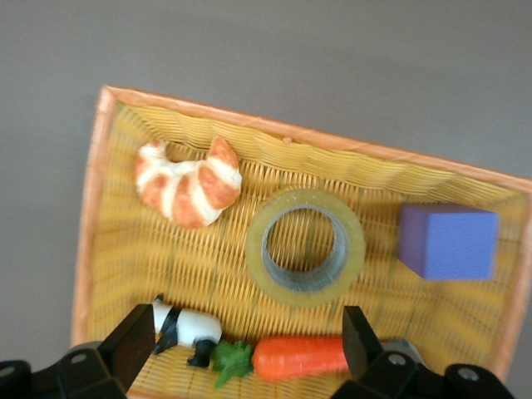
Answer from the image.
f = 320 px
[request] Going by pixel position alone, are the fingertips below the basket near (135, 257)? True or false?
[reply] True.
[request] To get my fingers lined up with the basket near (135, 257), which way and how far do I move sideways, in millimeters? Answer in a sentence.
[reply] The side offset from the fingertips to the basket near (135, 257) works out to 132 mm to the left.
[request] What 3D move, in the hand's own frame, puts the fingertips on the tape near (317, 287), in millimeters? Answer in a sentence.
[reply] In gripper coordinates, the offset from the fingertips to the tape near (317, 287) is 57 mm to the right, 31 mm down and 143 mm forward.
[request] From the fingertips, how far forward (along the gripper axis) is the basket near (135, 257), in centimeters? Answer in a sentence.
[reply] Along where the gripper points, the separation between its tips and the basket near (135, 257) is 17.8 cm.
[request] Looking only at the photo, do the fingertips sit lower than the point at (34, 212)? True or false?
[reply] True.
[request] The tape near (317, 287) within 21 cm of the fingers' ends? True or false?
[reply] True
